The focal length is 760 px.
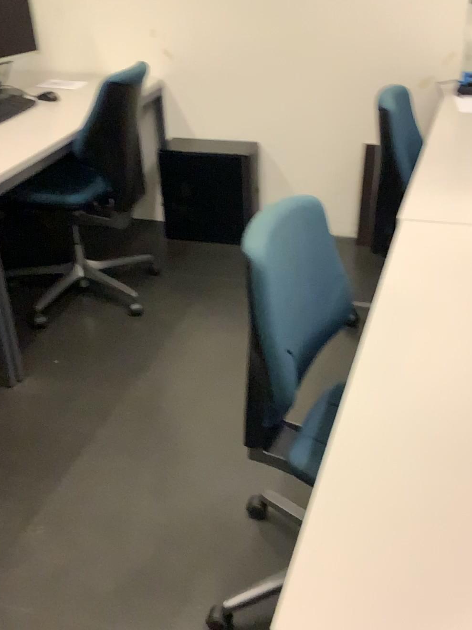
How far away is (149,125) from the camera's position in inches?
145

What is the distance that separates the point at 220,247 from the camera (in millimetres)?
3956

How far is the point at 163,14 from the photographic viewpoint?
3.65m

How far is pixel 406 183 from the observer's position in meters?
2.54

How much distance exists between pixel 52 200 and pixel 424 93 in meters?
1.70

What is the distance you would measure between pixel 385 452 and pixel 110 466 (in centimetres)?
133

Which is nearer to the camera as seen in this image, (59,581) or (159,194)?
(59,581)

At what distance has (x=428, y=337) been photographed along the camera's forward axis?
5.08 ft

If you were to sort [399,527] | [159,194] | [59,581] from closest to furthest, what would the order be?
[399,527] → [59,581] → [159,194]

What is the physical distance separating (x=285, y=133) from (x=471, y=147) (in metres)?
1.16

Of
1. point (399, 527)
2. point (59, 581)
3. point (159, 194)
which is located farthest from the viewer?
point (159, 194)

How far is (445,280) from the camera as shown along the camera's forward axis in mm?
1781

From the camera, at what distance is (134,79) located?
139 inches

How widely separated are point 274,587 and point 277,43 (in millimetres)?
2559

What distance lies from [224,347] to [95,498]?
94cm

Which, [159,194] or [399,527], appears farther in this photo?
[159,194]

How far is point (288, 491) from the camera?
85.2 inches

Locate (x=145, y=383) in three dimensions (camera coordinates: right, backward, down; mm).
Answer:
(-327, -2765, 249)

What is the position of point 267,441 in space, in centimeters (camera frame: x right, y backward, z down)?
(7, -170, 28)

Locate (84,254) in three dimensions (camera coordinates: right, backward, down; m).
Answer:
(-0.75, -3.85, -0.30)

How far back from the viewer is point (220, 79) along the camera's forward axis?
3.71 m

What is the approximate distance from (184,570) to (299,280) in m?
0.87
